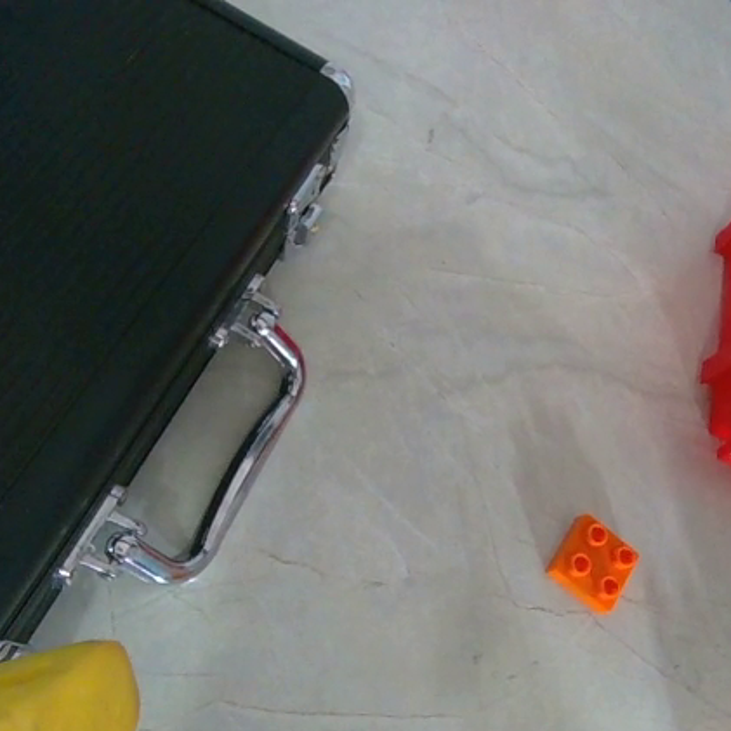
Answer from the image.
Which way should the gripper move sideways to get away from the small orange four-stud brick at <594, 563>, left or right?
Left.
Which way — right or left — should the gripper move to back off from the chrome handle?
Right.
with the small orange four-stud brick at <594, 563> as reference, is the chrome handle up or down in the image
Up.
